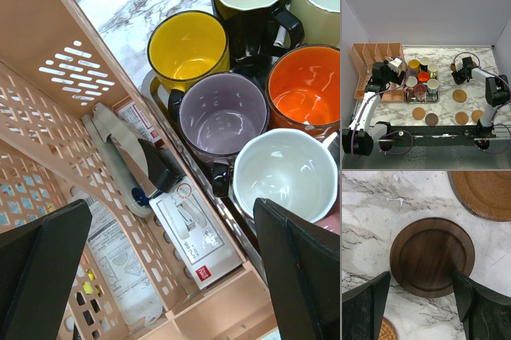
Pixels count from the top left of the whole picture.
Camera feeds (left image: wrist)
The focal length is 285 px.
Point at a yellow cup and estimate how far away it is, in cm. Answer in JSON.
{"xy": [187, 47], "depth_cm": 35.5}
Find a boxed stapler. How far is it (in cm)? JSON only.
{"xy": [186, 232], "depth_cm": 30.4}
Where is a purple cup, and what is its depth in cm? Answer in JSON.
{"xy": [223, 116], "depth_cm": 35.3}
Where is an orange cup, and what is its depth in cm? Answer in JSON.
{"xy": [315, 83], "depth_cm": 31.8}
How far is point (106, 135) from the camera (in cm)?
34.3
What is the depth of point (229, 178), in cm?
27.9
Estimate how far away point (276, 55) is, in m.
0.333
